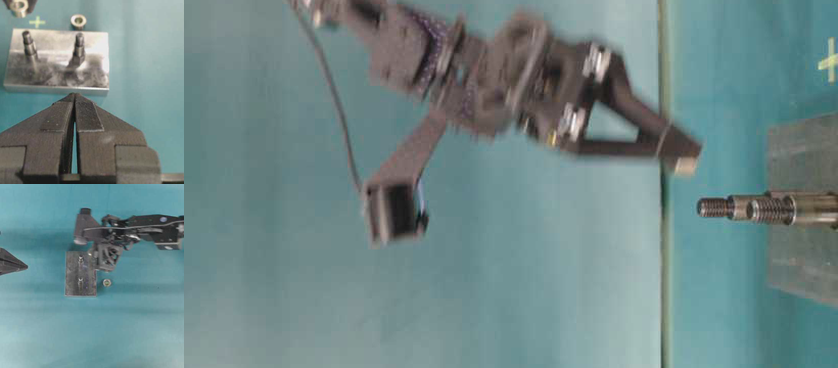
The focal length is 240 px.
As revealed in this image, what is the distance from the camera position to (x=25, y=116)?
0.345 meters

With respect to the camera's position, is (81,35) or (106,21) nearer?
(81,35)

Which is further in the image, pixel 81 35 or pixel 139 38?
pixel 139 38

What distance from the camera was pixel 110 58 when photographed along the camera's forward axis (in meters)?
0.396

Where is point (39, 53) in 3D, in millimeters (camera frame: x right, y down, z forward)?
(-79, -57, 363)

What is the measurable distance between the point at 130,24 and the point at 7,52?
0.215 m

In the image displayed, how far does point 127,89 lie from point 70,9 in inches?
7.12

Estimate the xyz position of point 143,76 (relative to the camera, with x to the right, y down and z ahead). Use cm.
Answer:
(8.1, -2.4, 38.6)

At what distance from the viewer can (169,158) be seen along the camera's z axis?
0.336 meters

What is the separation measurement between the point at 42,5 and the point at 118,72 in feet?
0.610

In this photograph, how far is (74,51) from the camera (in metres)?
0.344

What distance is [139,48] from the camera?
0.409 metres

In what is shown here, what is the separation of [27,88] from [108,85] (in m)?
0.118

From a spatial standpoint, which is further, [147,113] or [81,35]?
[147,113]

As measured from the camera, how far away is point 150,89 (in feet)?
1.240

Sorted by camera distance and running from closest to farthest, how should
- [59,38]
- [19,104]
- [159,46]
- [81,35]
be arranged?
1. [81,35]
2. [19,104]
3. [59,38]
4. [159,46]

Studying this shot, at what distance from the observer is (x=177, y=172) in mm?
330

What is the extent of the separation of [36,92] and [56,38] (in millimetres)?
90

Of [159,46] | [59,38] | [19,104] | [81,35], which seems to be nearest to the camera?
[81,35]

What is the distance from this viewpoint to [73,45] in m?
0.374

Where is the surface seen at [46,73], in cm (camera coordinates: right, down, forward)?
(-6.6, -2.7, 35.1)

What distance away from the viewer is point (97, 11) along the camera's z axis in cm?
43.6

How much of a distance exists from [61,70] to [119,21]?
15.1 centimetres
